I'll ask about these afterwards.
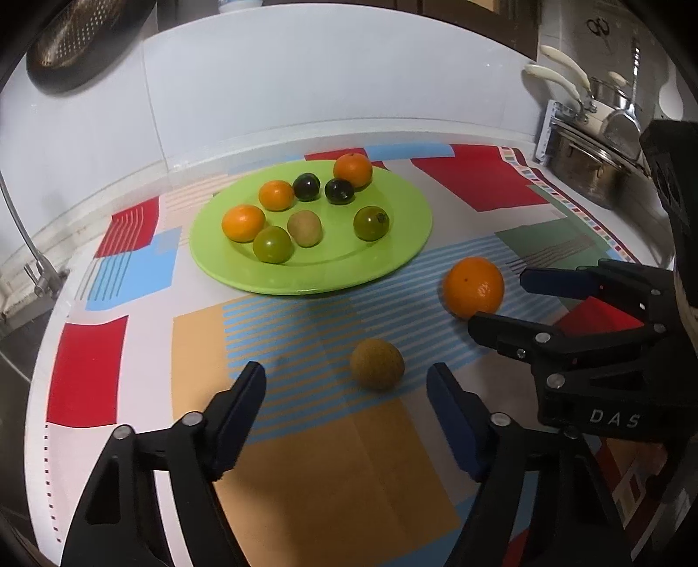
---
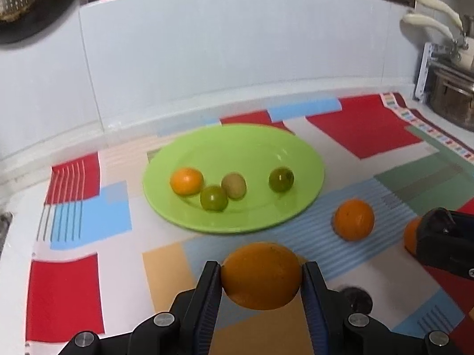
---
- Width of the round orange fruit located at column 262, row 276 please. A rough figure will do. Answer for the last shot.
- Approximately 0.03 m.
